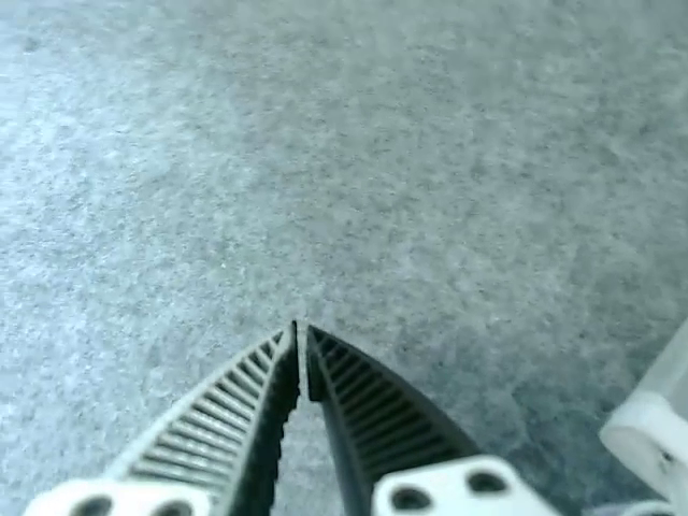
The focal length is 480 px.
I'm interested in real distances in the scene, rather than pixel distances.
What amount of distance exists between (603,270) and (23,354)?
0.237m

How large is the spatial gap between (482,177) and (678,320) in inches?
3.51

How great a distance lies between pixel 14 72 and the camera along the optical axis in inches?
10.76

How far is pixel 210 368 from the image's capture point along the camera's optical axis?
19.1 centimetres

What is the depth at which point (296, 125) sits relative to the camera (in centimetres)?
22.9

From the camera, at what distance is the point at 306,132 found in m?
0.227

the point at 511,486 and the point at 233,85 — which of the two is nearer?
the point at 511,486

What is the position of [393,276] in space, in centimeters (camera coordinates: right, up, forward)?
(2.0, -0.5, 19.4)

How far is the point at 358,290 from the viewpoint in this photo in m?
0.194

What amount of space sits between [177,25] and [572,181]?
0.218 metres

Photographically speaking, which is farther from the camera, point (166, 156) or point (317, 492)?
point (166, 156)

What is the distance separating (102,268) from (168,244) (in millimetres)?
31

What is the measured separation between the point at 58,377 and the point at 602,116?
25.2 cm

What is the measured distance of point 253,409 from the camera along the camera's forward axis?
9.8cm

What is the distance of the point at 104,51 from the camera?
26.7 cm

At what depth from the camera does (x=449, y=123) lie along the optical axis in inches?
8.59

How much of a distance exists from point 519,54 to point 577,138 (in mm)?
52

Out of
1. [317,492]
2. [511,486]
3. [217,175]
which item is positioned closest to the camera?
[511,486]

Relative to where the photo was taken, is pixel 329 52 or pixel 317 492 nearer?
pixel 317 492

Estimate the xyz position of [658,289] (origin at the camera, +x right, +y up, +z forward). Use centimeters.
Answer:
(11.5, -0.9, 17.8)

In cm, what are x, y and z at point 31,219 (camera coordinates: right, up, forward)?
(-14.8, 2.2, 23.1)

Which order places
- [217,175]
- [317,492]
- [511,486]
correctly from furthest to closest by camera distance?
[217,175] → [317,492] → [511,486]

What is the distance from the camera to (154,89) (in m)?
0.250
